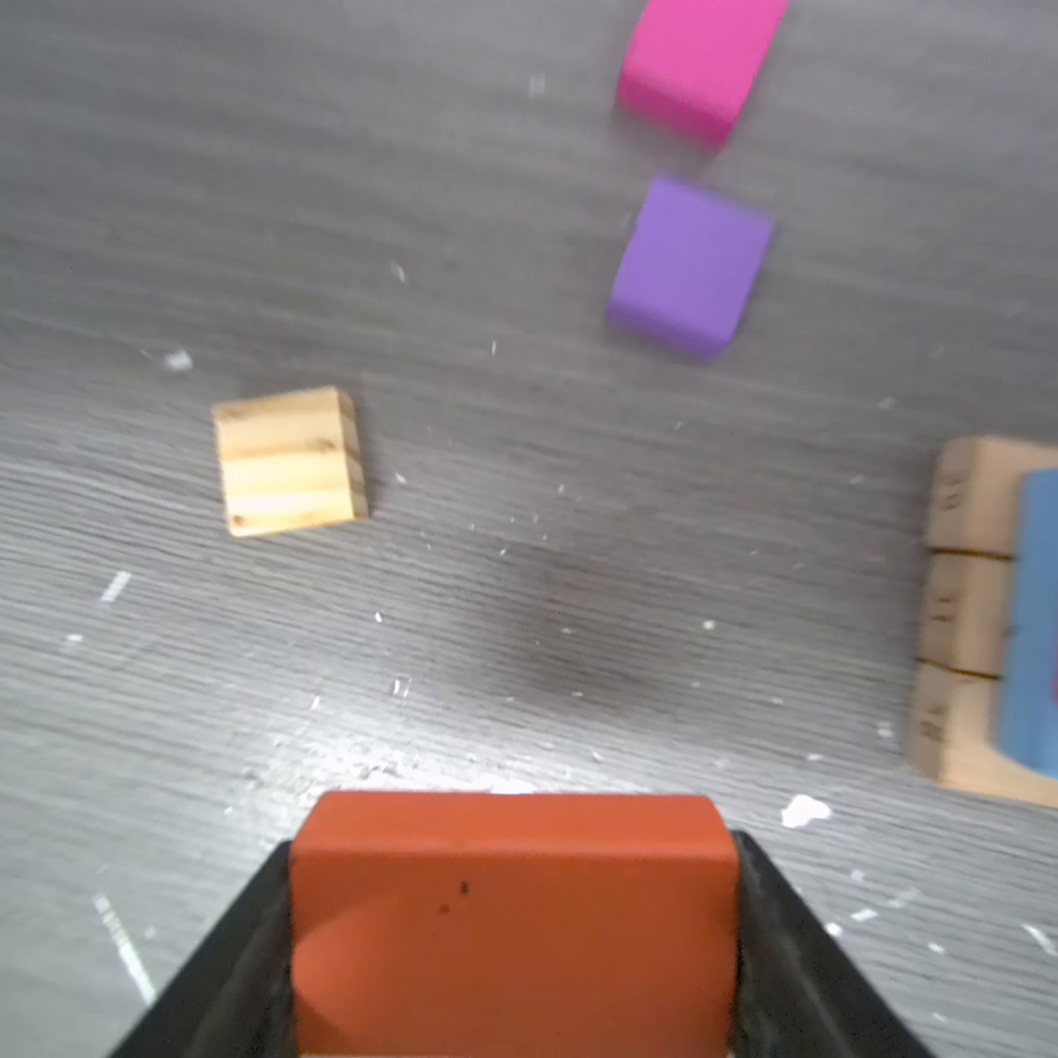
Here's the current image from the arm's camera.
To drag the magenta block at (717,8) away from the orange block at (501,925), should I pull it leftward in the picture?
no
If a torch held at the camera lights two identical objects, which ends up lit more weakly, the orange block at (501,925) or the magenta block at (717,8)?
the magenta block
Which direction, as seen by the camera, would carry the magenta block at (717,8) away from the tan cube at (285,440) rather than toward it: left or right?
right
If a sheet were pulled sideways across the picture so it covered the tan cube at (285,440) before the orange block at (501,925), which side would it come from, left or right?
left
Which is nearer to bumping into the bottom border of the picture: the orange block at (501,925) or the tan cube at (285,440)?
the orange block
